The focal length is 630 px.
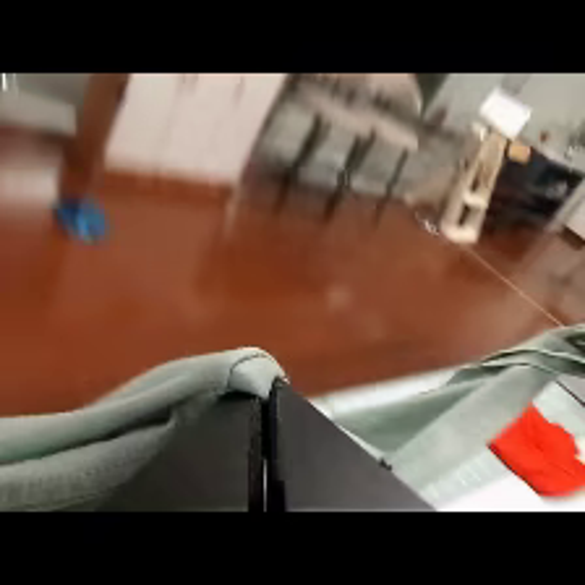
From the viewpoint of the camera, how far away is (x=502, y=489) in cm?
117.9

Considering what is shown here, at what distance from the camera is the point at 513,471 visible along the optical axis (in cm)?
123.9

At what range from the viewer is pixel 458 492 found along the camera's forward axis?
3.655ft

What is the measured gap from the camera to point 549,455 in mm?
1340

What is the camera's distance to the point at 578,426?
1.513 meters

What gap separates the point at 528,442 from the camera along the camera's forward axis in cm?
134.8

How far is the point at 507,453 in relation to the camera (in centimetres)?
127.9

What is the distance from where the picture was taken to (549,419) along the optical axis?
4.864ft

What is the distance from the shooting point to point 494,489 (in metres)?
1.169
